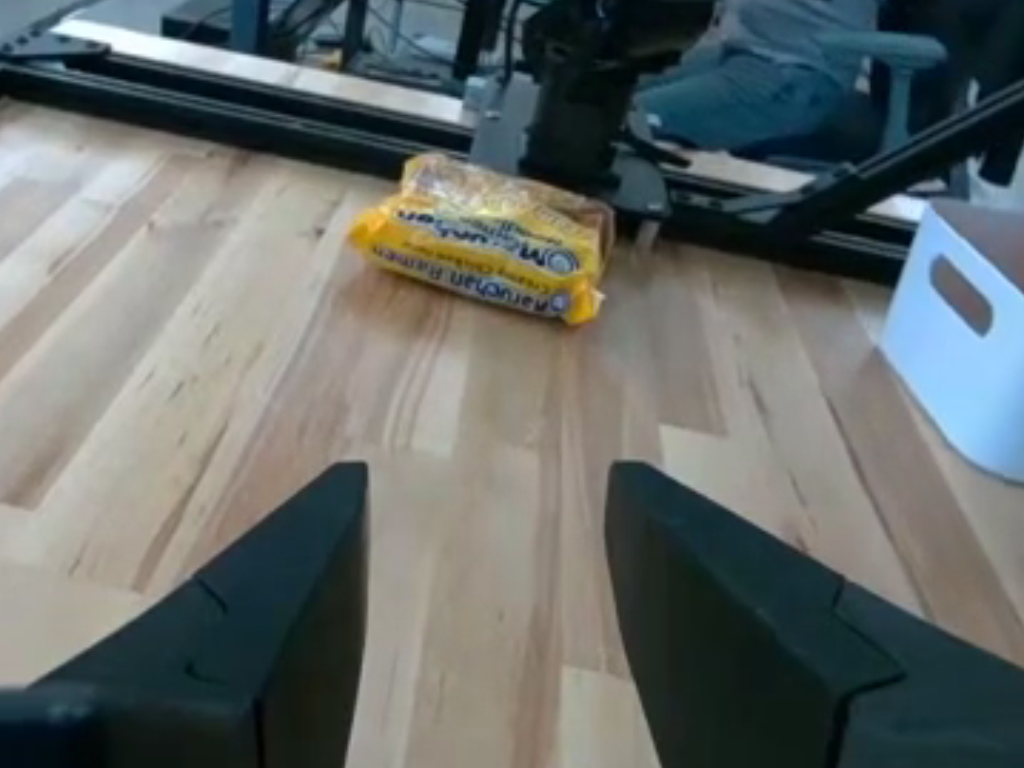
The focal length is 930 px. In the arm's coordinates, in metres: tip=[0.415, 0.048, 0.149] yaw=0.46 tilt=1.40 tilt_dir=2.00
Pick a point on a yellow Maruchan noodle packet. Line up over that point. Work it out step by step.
Yellow Maruchan noodle packet: pixel (489, 235)
Where the gripper would land: below the picture
Gap right in the picture: about 0.041 m
Gap up in the picture: about 0.341 m
Picture right, in the arm's axes = (cos(yaw), sin(yaw)) = (cos(0.46), sin(0.46)) = (0.896, 0.444)
Picture up, in the arm's axes = (-sin(yaw), cos(yaw)) = (-0.444, 0.896)
Move = gap right * picture right + gap up * picture up = 0.041 * (0.896, 0.444) + 0.341 * (-0.444, 0.896) = (-0.115, 0.324) m
Goal = tip + move = (0.415, 0.048) + (-0.115, 0.324) = (0.300, 0.372) m
Distance to move = sqrt((-0.115)^2 + 0.324^2) = 0.344 m
Lined up already (within 0.02 m)? 0.344 >= 0.02, so no
